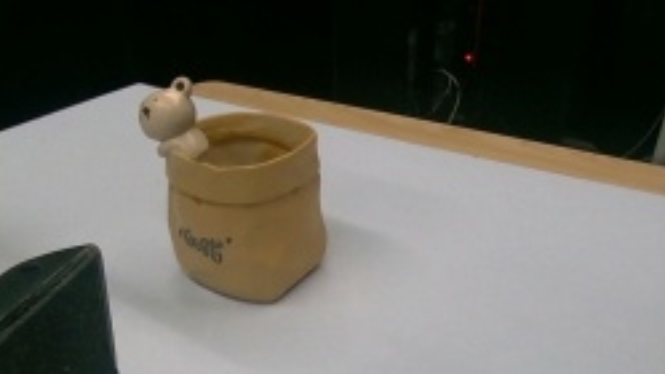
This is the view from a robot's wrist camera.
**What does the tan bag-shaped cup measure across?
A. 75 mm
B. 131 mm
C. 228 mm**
A

